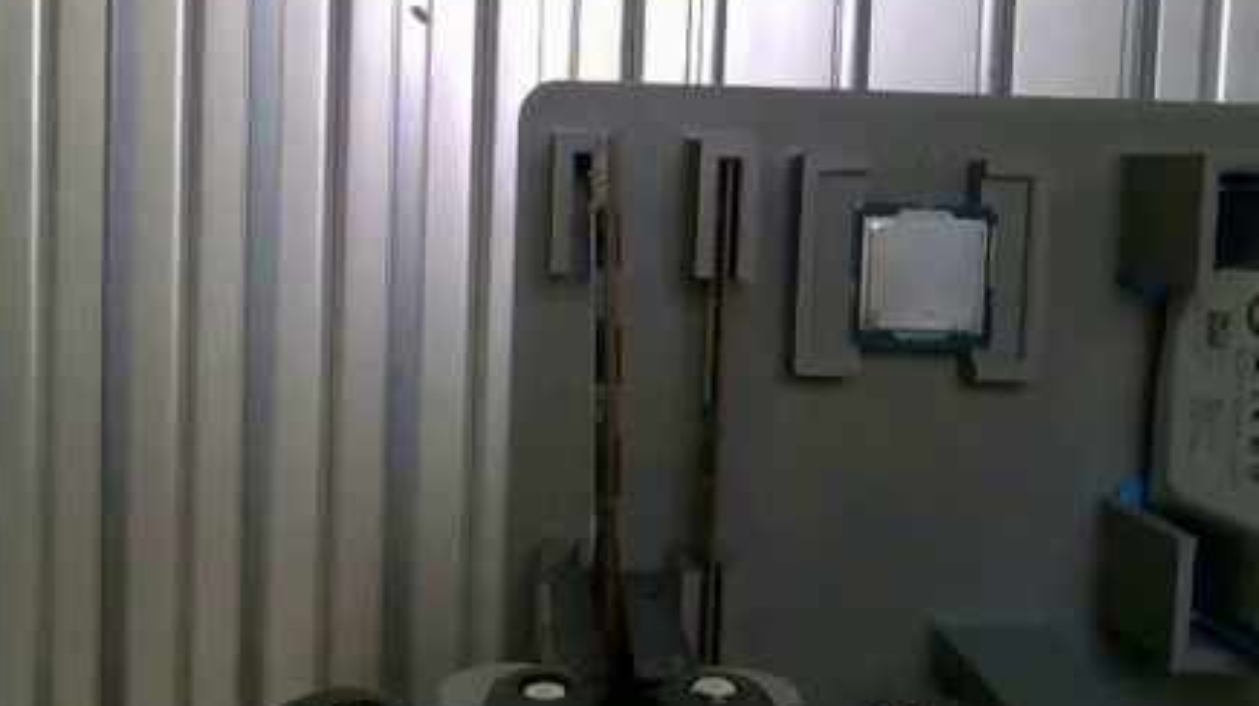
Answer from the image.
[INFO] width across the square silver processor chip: 1.3 in
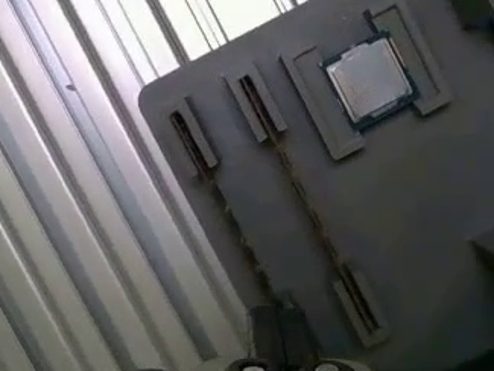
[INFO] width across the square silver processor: 1.3 in
